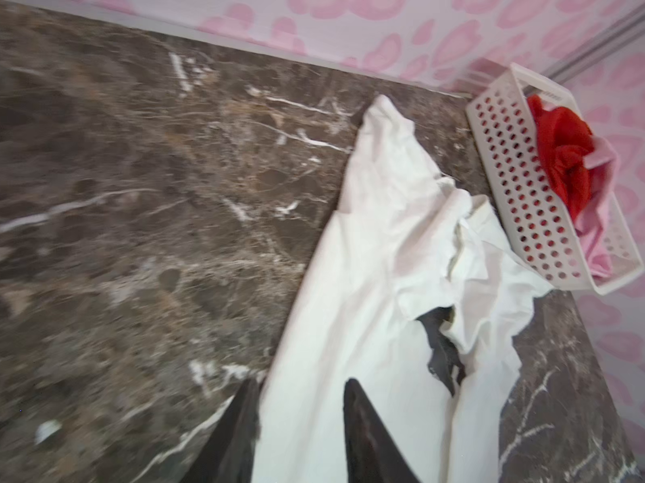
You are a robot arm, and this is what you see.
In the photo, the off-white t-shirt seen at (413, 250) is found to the right of the gripper.
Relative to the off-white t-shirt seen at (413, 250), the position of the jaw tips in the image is lower.
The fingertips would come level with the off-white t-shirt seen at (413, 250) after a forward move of 9in.
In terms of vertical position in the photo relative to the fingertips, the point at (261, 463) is further down.
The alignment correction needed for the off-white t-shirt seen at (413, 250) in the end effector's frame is 5in to the right and 3in down.
